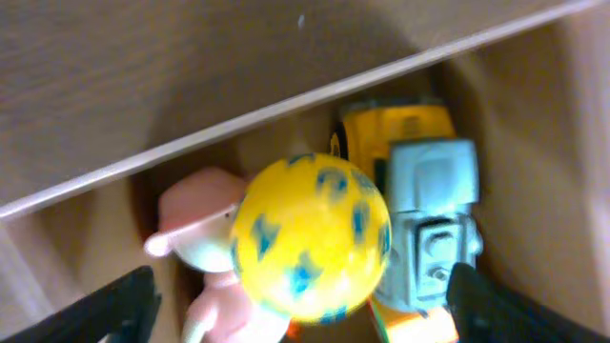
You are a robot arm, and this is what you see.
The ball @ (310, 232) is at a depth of 10 cm.
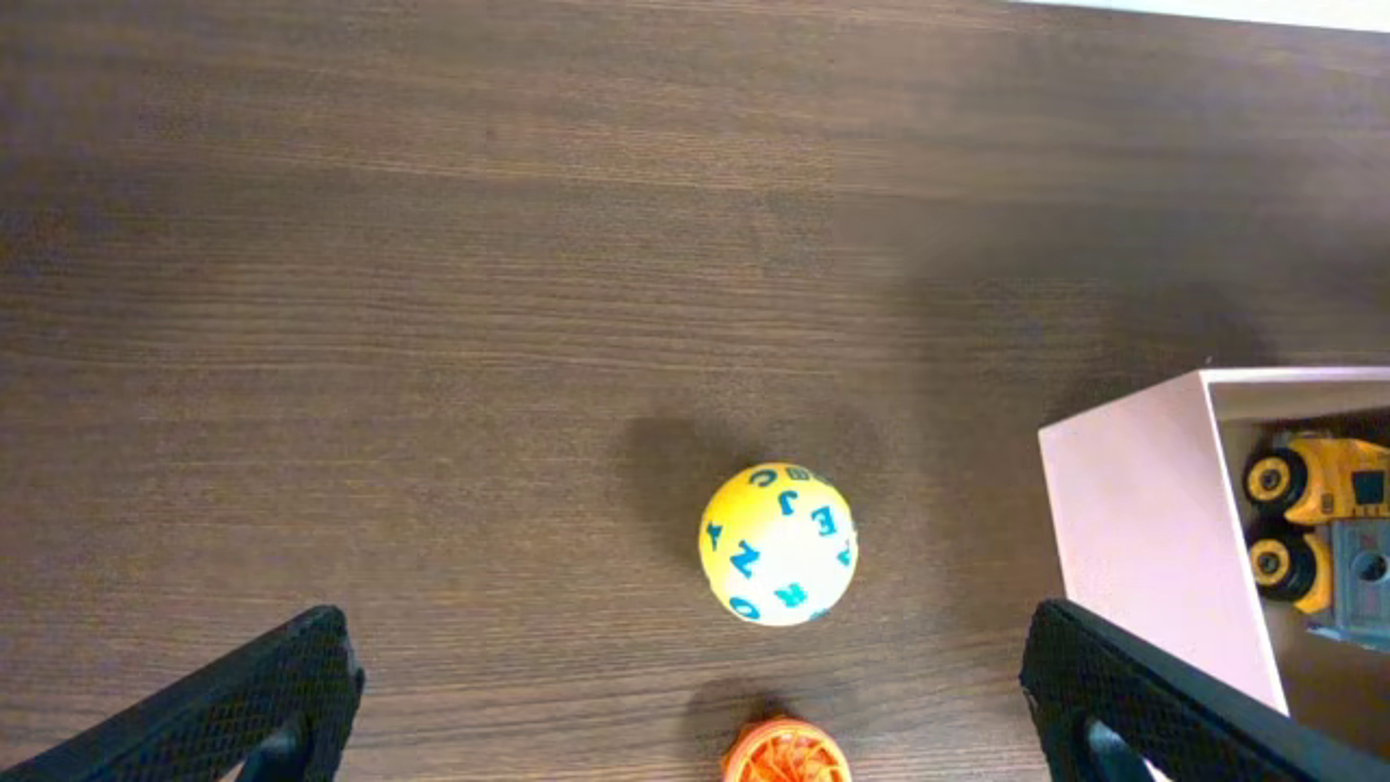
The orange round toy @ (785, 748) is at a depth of 29 cm.
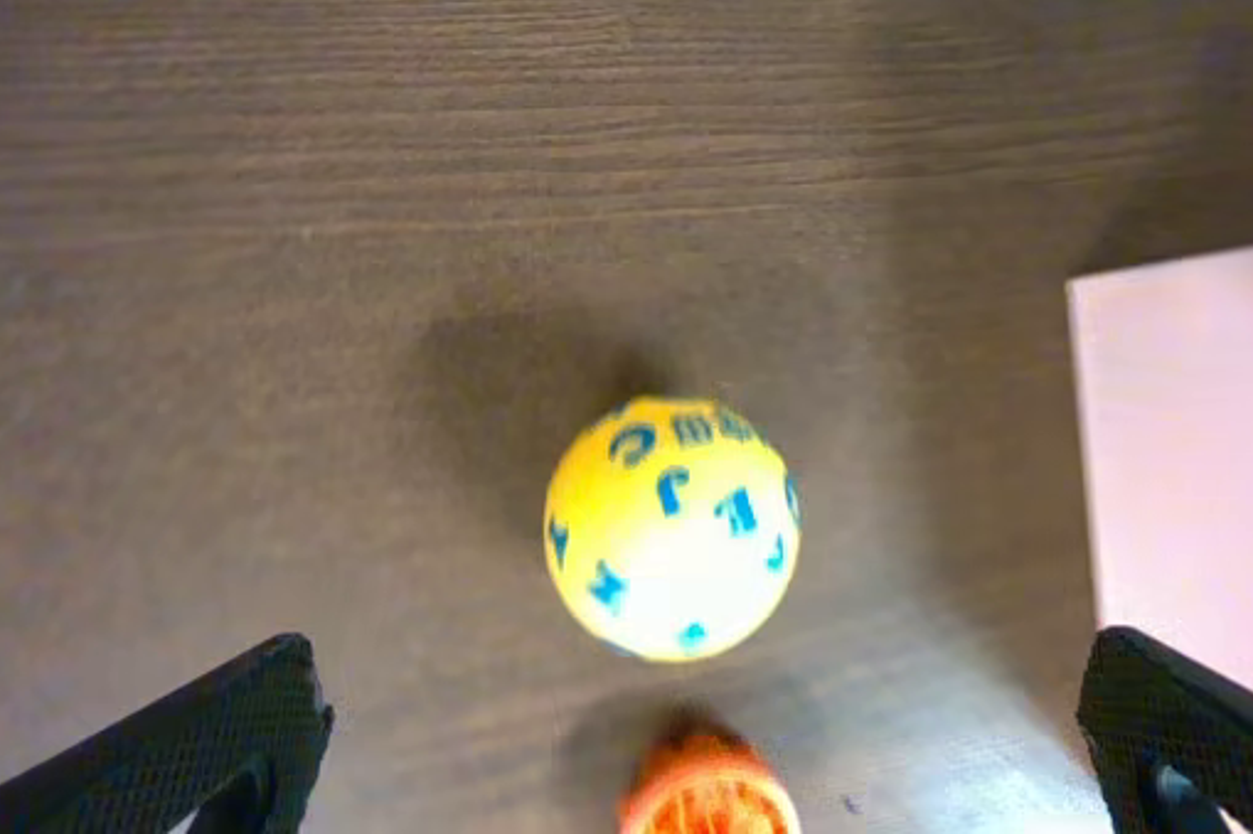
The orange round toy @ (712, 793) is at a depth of 23 cm.
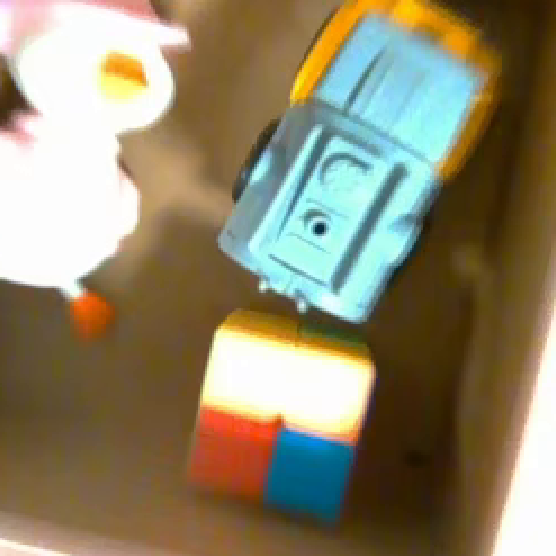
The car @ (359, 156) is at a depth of 20 cm.
